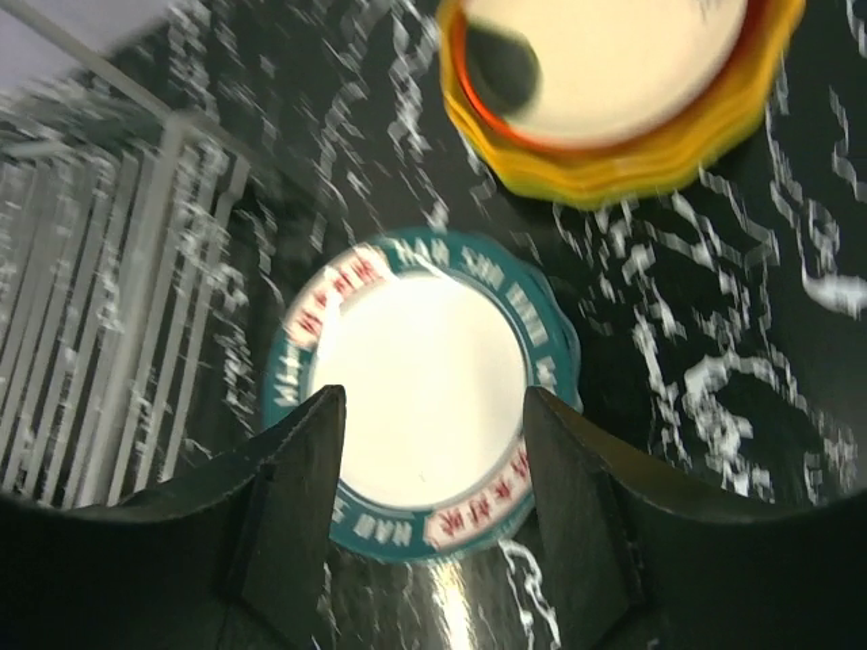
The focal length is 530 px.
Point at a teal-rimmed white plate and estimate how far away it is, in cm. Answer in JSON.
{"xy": [435, 328], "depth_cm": 33.9}
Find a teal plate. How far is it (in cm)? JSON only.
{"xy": [485, 513], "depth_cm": 29.1}
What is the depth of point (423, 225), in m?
0.377
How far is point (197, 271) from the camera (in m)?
0.449
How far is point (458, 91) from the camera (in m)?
0.320
